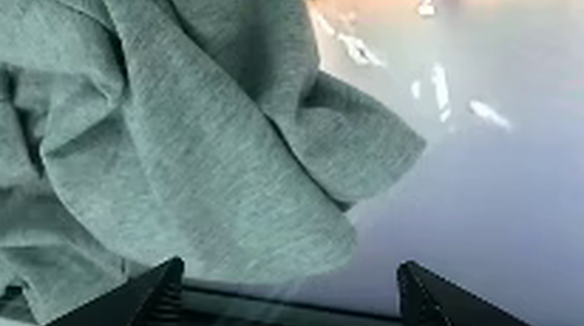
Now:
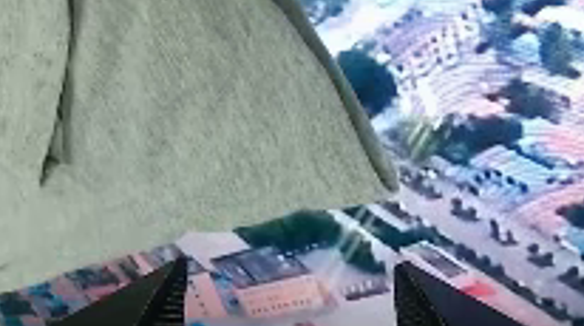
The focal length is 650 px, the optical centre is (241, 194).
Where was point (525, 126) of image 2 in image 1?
out of view
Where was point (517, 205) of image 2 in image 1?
out of view
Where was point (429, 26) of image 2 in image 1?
out of view
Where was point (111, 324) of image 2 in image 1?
on the gripper
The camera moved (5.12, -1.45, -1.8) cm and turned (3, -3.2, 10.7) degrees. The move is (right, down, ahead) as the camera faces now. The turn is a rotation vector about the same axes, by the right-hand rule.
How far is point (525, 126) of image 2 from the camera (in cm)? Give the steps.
In image 1: out of view, so can't triangulate
Depth ≈ 19.8 cm
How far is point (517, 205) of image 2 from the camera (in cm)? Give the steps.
In image 1: out of view, so can't triangulate
Depth ≈ 21.2 cm
